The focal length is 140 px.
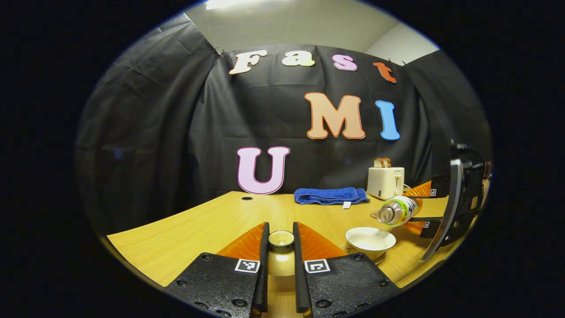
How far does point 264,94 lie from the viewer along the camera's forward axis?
2.584 feet

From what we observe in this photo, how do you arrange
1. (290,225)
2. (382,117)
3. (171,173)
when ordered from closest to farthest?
(290,225) < (171,173) < (382,117)

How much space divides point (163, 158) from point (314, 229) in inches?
26.95

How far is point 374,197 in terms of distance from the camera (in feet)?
1.88

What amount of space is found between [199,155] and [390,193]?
95.7 centimetres

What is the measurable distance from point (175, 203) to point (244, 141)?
555 millimetres

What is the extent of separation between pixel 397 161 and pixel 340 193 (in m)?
0.45

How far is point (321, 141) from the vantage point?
0.76 metres

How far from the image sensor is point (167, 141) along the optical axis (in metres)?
0.50

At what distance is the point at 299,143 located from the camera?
0.77m

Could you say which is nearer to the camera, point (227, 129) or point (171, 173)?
point (171, 173)

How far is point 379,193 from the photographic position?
0.52 metres

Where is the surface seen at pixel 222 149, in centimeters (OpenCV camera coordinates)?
(-33.9, -8.0, 76.8)

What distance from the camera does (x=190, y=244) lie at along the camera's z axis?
189 mm

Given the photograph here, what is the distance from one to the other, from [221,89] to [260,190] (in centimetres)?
77.7

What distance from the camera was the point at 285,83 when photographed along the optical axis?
0.78 meters

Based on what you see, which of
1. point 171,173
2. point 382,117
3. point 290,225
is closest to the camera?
point 290,225

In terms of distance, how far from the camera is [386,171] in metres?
0.49

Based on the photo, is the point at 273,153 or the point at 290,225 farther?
the point at 273,153

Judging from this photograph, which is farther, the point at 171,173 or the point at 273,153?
the point at 273,153

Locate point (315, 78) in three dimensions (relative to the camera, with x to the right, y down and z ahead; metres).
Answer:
(0.231, -0.628, 0.768)

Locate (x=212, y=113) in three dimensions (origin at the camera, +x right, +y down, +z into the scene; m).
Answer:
(-0.412, -0.329, 0.740)

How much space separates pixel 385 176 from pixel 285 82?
0.83 m
